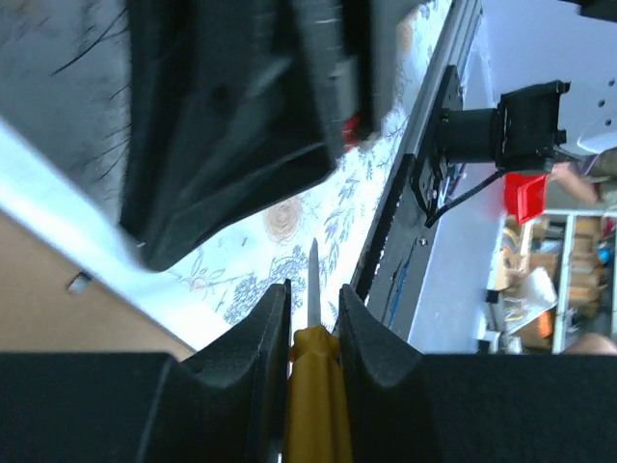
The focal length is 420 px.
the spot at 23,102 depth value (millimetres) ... 140
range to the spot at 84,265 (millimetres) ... 132
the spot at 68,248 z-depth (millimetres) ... 128
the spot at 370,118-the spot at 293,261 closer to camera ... spot at 370,118
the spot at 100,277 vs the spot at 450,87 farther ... spot at 450,87
